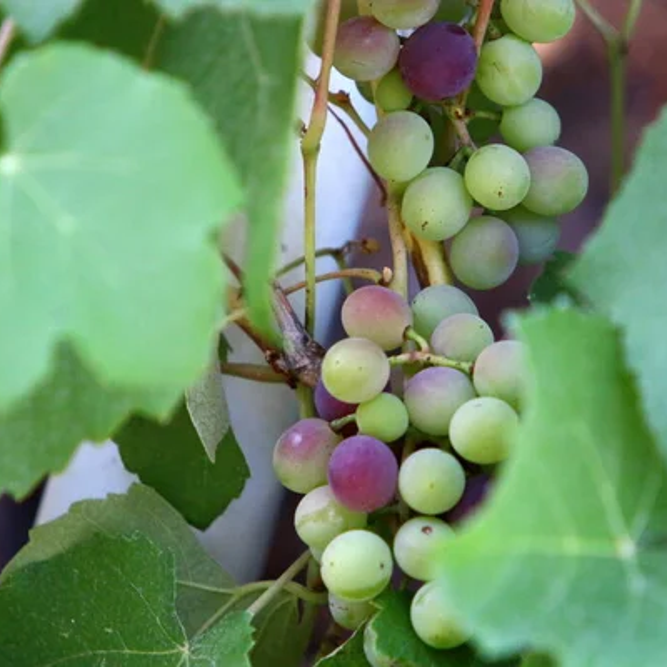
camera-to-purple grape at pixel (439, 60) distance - 0.324 meters
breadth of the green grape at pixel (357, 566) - 0.013 meters
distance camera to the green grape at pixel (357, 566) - 0.301 meters
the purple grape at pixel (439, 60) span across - 0.015 meters
